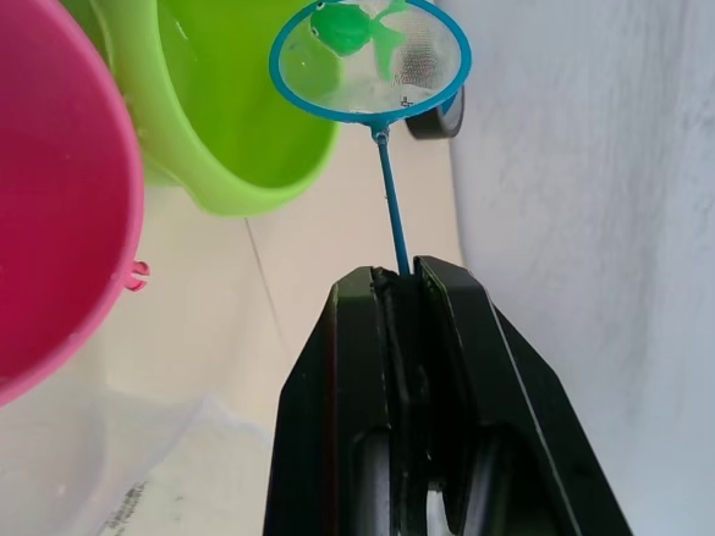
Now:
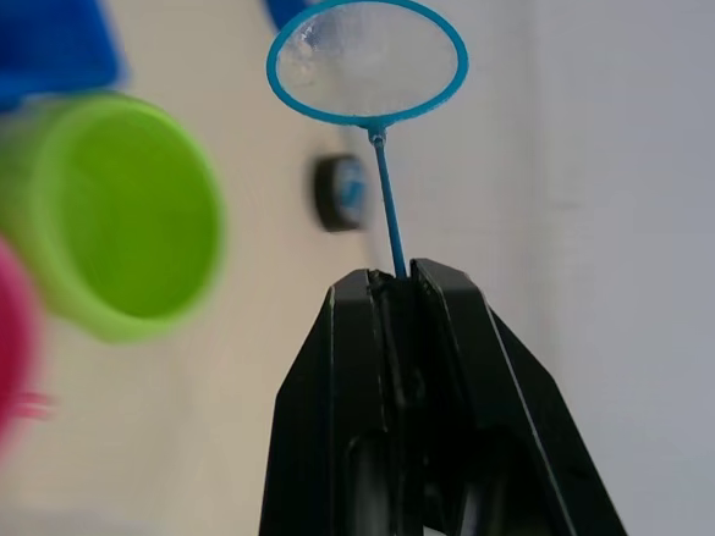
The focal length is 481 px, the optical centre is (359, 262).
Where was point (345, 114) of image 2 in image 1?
moved
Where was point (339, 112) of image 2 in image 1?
moved
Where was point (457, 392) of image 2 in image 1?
on the gripper
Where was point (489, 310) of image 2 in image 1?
on the gripper
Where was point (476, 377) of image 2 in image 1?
on the gripper
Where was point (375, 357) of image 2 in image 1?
on the gripper
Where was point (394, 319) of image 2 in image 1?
on the gripper
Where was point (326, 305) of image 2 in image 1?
on the gripper
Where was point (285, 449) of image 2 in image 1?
on the gripper
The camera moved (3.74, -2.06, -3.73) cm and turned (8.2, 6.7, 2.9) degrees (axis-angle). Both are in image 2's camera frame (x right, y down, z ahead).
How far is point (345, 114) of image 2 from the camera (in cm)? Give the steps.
Match in image 1: it moved, so can't triangulate
Depth by eye ≈ 17.3 cm
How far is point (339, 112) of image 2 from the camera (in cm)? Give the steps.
Match in image 1: it moved, so can't triangulate
Depth by eye ≈ 17.4 cm
